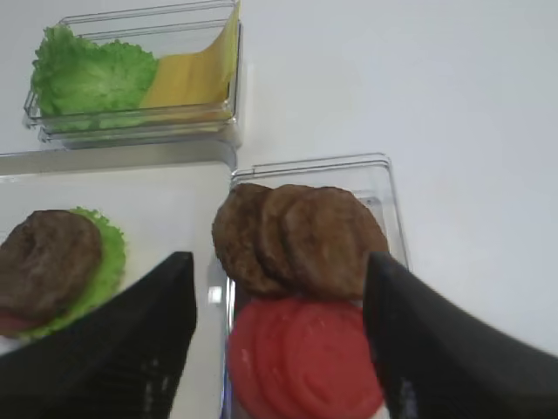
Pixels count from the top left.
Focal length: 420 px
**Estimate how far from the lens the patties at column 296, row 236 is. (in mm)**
About 310 mm

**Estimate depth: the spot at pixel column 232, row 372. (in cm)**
About 28.0 cm

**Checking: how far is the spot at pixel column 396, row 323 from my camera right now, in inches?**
About 4.1 in

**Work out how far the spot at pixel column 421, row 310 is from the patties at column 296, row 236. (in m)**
About 0.221 m

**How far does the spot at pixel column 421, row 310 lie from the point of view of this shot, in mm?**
About 90 mm

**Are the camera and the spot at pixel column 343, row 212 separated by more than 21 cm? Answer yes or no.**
Yes

